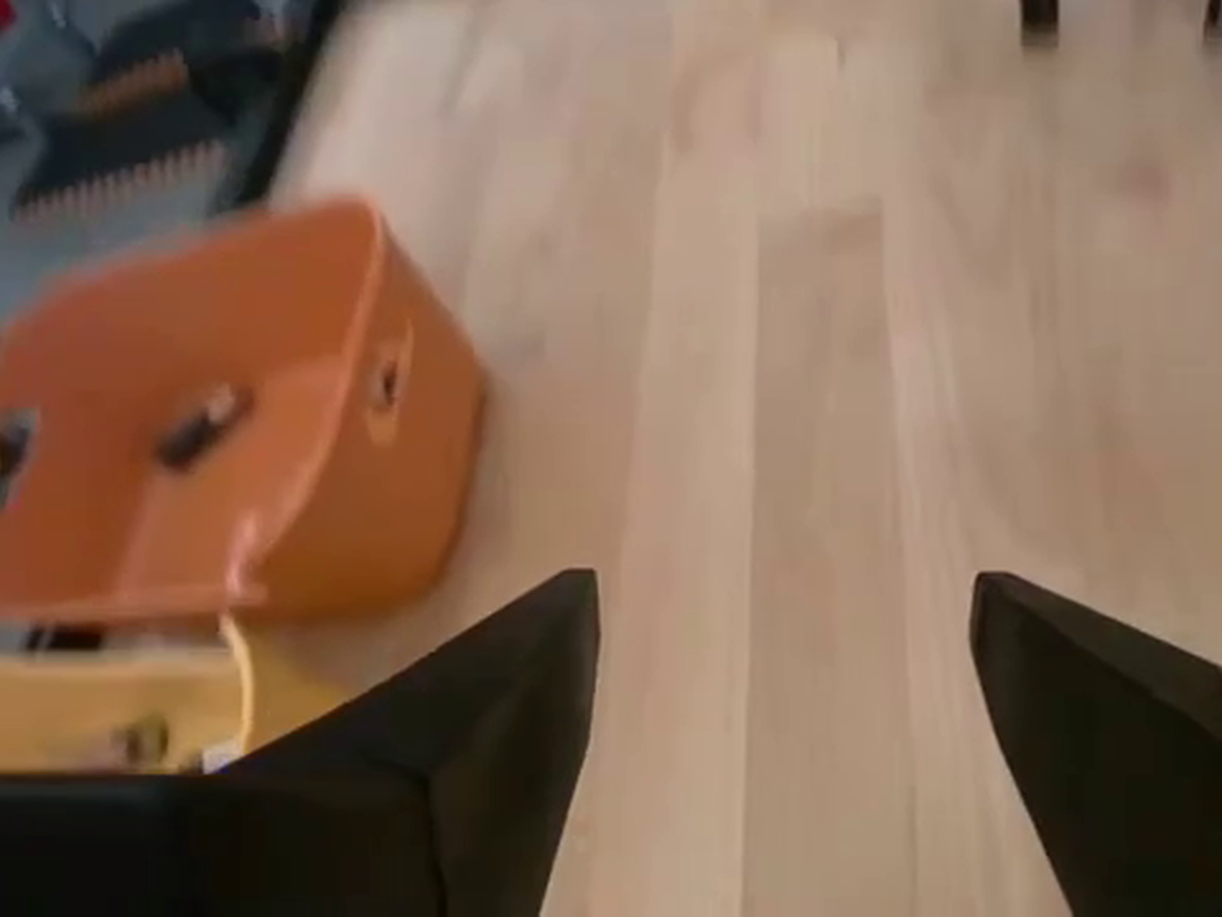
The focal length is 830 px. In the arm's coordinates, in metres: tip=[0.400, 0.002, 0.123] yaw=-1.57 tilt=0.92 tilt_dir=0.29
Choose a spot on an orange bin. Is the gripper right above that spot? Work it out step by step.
Orange bin: pixel (212, 434)
Where the gripper would land: (940, 770)
Error right in the image ≈ -0.308 m
Error up in the image ≈ 0.164 m
Image right, in the arm's axes = (cos(yaw), sin(yaw)) = (cos(-1.57), sin(-1.57)) = (0.001, -1.000)
Image up, in the arm's axes = (-sin(yaw), cos(yaw)) = (1.000, 0.001)
Move = error right · image right + error up · image up = -0.308 · (0.001, -1.000) + 0.164 · (1.000, 0.001) = (0.164, 0.308) m
New position = tip + move = (0.400, 0.002) + (0.164, 0.308) = (0.564, 0.310) m
Length of the move = √(0.164² + 0.308²) = 0.349 m
Lined up (within 0.02 m)? 0.349 ≥ 0.02, so no
